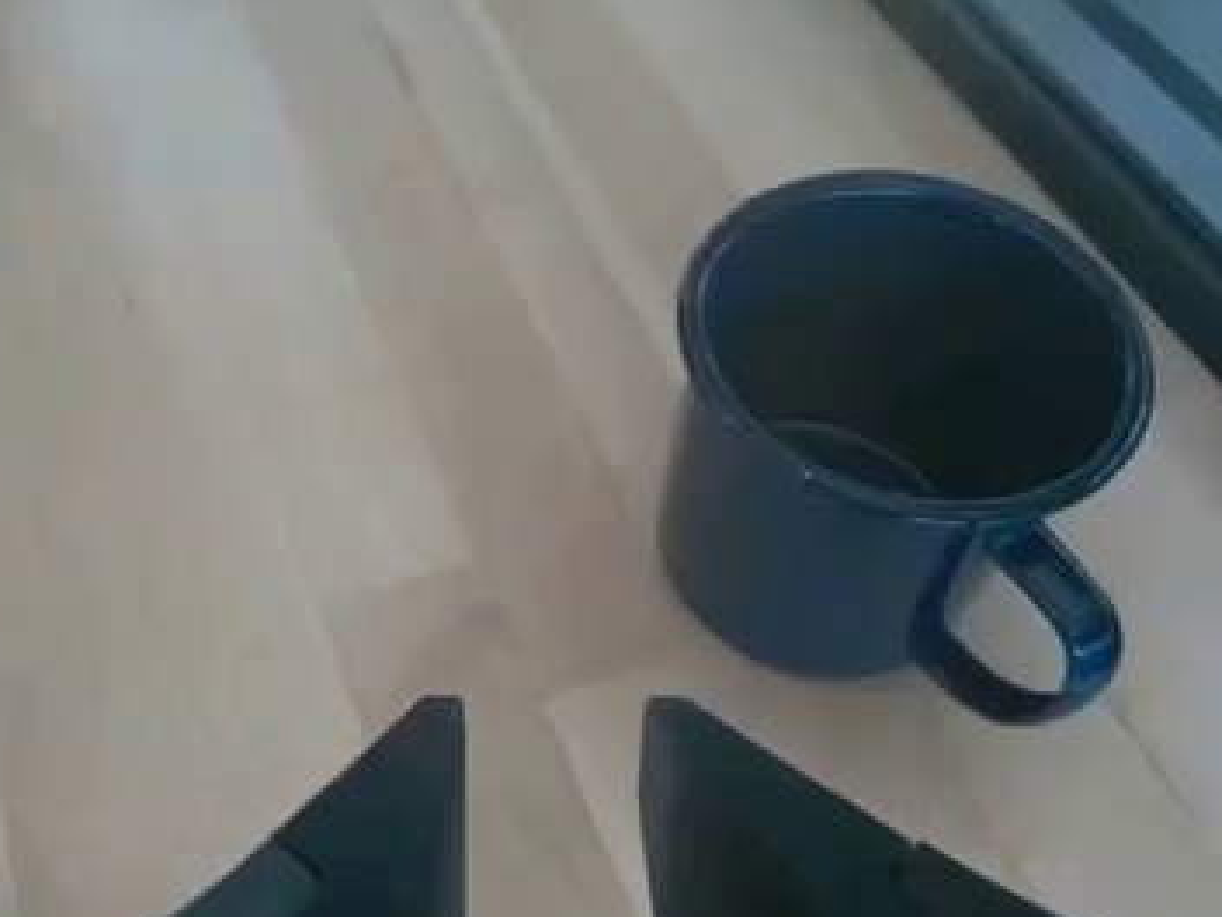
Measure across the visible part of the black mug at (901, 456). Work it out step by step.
Real size ≈ 12.2 cm
Edge pixels: (875, 671), (936, 182)
Size in pixels = √((936 - 875)² + (671 - 182)²) = 493 px
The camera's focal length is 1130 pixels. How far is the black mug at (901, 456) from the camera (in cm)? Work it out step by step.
Depth = focal length × real size / size in pixels = 1130 × 12.2 / 493 = 28.0 cm
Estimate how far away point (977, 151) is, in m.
0.412
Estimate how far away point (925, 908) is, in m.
0.066
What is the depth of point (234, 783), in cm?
29.1
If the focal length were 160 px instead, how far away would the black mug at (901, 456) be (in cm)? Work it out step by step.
Depth = focal length × real size / size in pixels = 160 × 12.2 / 493 = 4.0 cm
